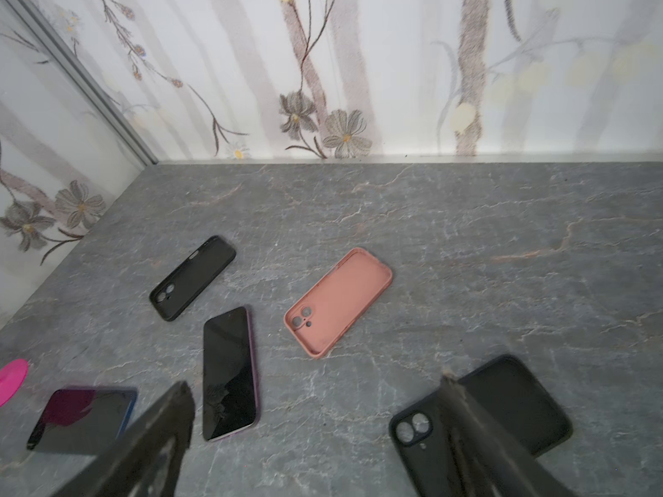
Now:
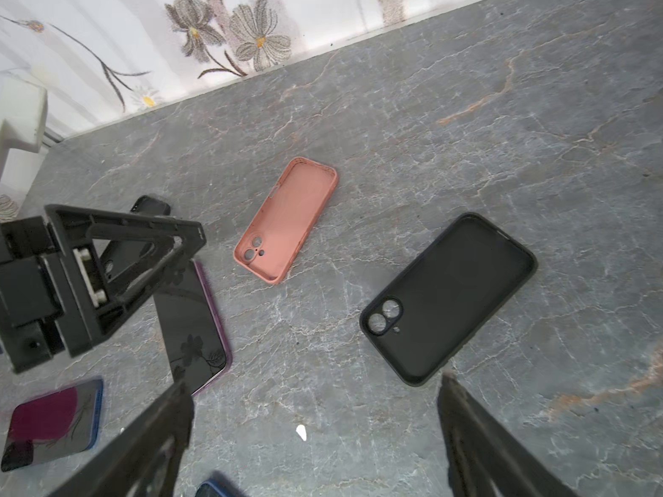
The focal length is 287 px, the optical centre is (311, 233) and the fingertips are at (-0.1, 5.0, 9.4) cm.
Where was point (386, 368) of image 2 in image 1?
[406, 483]
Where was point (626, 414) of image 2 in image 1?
out of view
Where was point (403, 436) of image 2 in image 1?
out of view
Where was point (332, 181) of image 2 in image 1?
[387, 280]
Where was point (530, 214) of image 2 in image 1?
[570, 377]
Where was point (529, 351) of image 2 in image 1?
out of view
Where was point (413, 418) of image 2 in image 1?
out of view
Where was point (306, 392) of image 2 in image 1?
[323, 478]
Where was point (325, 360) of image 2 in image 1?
[347, 451]
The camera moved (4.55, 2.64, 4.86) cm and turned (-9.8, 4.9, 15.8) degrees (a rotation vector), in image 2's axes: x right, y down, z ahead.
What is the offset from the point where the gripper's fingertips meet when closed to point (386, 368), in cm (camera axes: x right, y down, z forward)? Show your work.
Same point in image 1: (406, 483)
Lens distortion: small, but non-square pixels can throw off triangulation
Depth by eye ≈ 25.5 cm
Right of the camera ≈ 6.6 cm
Down from the camera ≈ 11.2 cm
Offset = (right, down, depth) - fingertips = (6.6, 11.2, 25.5) - (-0.1, 5.0, 9.4) = (6.7, 6.2, 16.1) cm
Between the fingers? no
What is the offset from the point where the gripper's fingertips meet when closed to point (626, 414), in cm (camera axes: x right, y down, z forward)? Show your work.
Same point in image 1: out of view, so can't triangulate
Depth by eye ≈ 19.3 cm
Right of the camera ≈ 21.2 cm
Down from the camera ≈ 11.5 cm
Offset = (right, down, depth) - fingertips = (21.2, 11.5, 19.3) - (-0.1, 5.0, 9.4) = (21.3, 6.5, 9.9) cm
Between the fingers? no
